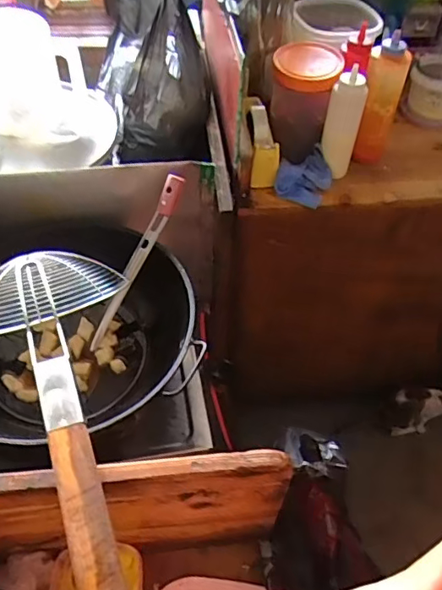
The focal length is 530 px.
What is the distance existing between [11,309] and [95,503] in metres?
0.250

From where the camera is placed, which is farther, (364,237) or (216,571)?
(364,237)

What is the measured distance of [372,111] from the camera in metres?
1.008

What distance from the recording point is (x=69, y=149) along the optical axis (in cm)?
89.6

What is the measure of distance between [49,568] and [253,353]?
0.816m

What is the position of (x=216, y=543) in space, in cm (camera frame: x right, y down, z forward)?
(-0.5, 31.6, 66.4)

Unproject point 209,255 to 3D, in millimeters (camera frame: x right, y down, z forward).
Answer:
(-22, -71, 961)

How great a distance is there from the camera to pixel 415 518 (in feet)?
4.615

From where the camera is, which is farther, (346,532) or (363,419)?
(363,419)

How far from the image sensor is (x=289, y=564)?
59.8cm

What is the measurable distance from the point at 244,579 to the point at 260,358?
0.729m

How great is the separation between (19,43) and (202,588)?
2.761 ft

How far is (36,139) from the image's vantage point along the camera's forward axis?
86.3 centimetres

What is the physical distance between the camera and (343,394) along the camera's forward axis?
1.501 metres

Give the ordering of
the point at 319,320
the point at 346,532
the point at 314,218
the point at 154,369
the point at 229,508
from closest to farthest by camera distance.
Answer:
the point at 229,508, the point at 346,532, the point at 154,369, the point at 314,218, the point at 319,320

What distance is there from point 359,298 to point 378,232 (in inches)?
8.03

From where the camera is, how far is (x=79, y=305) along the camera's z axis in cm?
59.1

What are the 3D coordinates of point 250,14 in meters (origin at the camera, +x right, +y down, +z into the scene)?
(0.057, -0.542, 1.043)

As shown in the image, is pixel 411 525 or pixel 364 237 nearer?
pixel 364 237

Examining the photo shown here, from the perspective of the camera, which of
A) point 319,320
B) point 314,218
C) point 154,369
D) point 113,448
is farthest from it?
point 319,320

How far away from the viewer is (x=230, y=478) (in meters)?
0.488

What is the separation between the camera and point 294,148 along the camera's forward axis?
1.063 m

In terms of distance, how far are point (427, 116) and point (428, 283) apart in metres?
0.365
